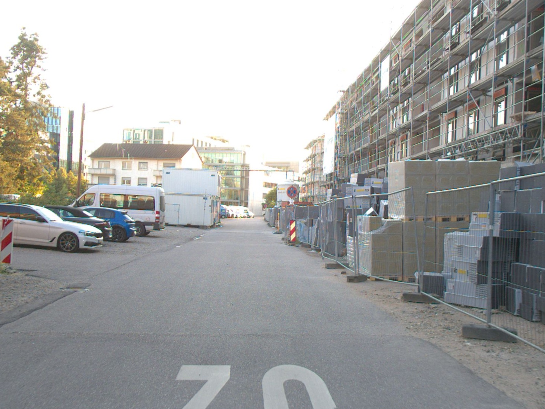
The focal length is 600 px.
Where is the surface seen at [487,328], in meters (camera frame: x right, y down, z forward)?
(2.79, 1.54, 7.83)

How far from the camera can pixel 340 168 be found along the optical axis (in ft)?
191

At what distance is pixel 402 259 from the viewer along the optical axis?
15.0 metres

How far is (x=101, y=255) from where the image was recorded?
20.0 metres

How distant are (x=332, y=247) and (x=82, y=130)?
24077 millimetres

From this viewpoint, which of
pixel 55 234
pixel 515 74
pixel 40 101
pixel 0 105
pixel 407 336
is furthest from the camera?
pixel 40 101

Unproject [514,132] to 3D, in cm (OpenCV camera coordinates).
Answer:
(822, -232, 2050)

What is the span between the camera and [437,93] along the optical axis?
35.2 metres

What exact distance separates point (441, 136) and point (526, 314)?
23.5 meters

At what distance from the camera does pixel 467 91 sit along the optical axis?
996 inches

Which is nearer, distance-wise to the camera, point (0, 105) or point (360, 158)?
point (360, 158)

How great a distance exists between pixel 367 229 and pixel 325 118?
62298mm

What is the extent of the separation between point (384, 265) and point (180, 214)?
4293 cm

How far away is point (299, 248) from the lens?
88.3 ft

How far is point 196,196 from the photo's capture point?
56.4 metres

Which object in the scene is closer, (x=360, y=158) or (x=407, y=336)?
(x=407, y=336)

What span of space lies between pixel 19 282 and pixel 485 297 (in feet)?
29.2

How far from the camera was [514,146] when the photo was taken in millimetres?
23301

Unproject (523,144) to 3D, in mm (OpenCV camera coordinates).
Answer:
(9672, -2209, 23287)

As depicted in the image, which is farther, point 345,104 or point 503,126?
point 345,104

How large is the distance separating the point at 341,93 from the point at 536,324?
156ft

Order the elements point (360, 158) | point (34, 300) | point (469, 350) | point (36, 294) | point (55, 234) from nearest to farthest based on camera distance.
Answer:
point (469, 350), point (34, 300), point (36, 294), point (55, 234), point (360, 158)

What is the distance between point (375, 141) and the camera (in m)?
44.7
